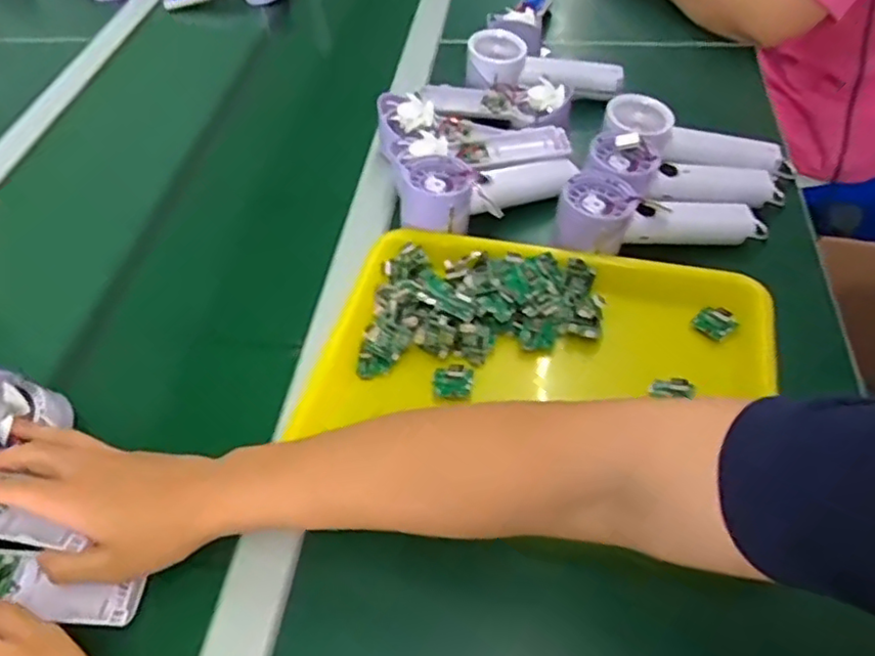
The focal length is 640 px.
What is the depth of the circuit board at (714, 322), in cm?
53.1
